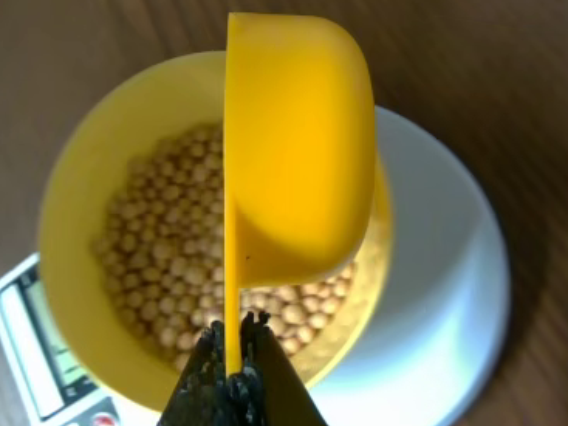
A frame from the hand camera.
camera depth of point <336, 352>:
14.6 centimetres
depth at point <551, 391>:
21.0 centimetres
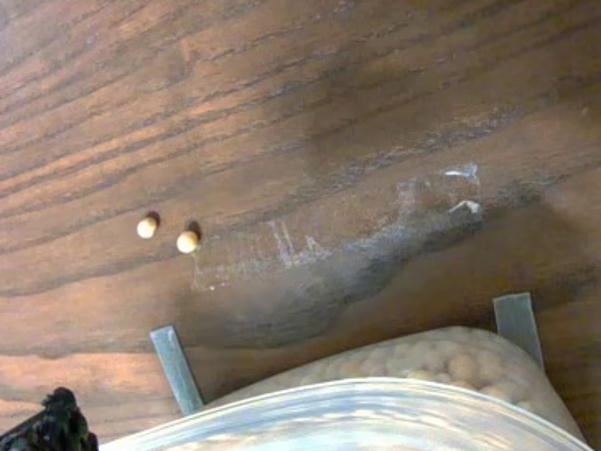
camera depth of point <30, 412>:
22.5 centimetres
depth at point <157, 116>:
16.5 centimetres
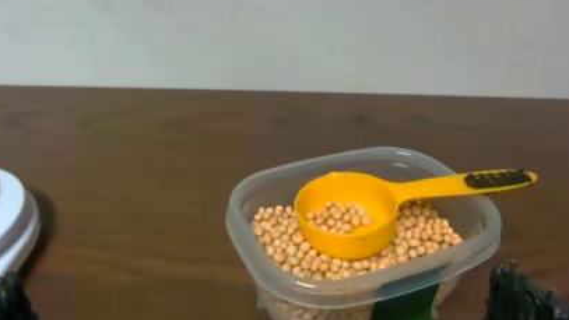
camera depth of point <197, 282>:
31.9 centimetres
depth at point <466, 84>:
60.5 centimetres
